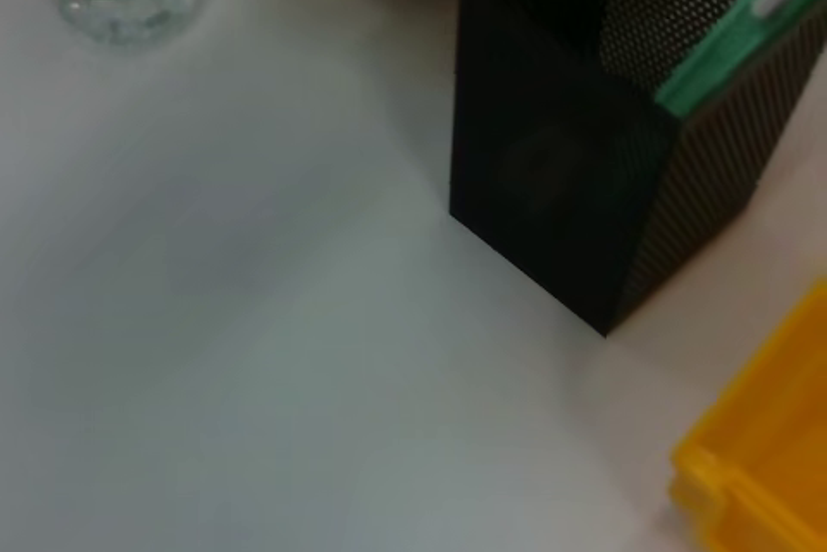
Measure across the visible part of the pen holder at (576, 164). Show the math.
Actual size ≈ 9.4 cm
Edge pixels: (452, 148), (774, 148)
Apparent size = 774 − 452 = 322 px
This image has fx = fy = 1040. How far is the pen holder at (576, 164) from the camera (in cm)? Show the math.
Depth = focal length × actual size ÷ apparent size = 1040 × 9.4 ÷ 322 = 30.4 cm
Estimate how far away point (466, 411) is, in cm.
33.3
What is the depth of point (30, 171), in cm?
39.5
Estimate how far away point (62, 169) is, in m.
0.394
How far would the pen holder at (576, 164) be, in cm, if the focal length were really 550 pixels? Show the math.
Depth = focal length × actual size ÷ apparent size = 550 × 9.4 ÷ 322 = 16.1 cm
